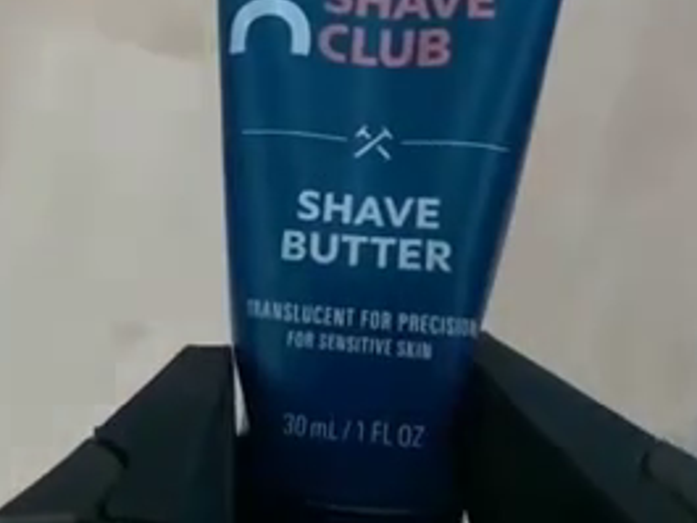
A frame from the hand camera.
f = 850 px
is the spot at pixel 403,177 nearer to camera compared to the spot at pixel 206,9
yes
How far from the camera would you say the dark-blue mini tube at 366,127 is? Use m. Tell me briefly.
0.081 m, roughly.
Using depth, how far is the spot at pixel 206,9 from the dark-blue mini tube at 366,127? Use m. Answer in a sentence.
I get 0.182 m.
